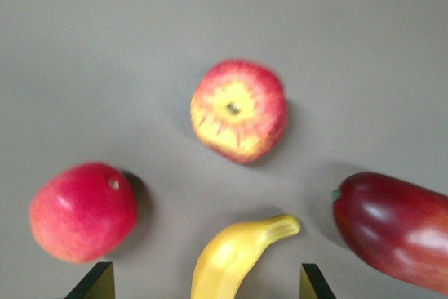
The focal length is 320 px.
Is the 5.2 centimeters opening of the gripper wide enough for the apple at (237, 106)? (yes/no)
no
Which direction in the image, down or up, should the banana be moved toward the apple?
up
